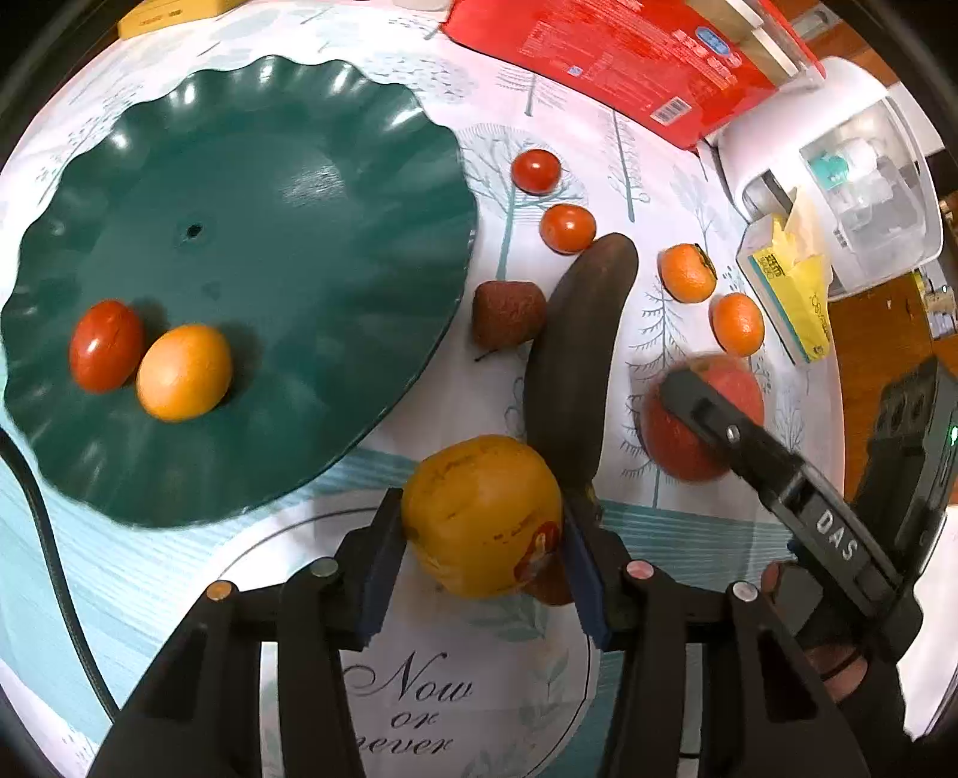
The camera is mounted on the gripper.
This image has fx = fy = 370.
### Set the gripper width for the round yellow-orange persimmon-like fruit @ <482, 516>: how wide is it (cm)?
4.5 centimeters

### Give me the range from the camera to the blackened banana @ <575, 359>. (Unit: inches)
5.4 inches

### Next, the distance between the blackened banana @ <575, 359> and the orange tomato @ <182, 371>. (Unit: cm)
13.8 centimeters

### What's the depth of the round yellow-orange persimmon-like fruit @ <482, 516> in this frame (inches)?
3.5 inches

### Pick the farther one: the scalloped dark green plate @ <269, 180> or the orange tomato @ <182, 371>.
the scalloped dark green plate

